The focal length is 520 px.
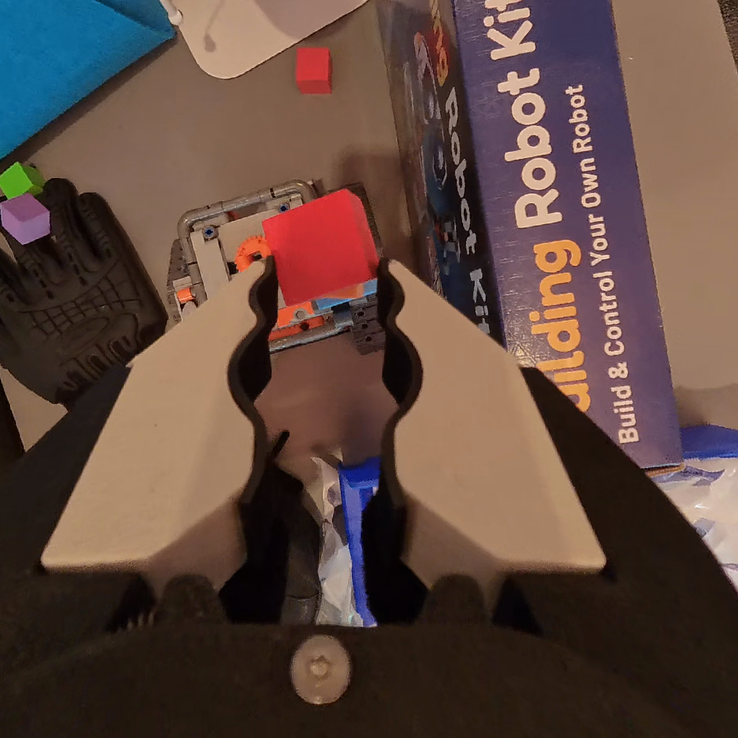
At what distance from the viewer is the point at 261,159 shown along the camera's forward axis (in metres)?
0.41

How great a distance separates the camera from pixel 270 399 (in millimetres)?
430

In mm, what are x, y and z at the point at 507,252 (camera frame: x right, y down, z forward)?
(50, -45, 190)

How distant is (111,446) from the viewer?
76 mm

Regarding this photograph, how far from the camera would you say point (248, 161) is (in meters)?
0.41

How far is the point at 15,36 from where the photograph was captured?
0.29 meters

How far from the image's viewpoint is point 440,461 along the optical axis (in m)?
0.08

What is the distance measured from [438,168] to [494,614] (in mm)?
217

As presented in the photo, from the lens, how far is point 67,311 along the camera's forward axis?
397 mm

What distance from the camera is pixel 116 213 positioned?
1.357 feet

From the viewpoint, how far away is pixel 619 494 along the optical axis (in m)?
0.08

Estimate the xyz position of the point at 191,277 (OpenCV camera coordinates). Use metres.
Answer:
(-0.110, -0.059, 0.304)

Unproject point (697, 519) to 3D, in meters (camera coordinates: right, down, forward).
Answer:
(0.175, 0.077, 0.306)
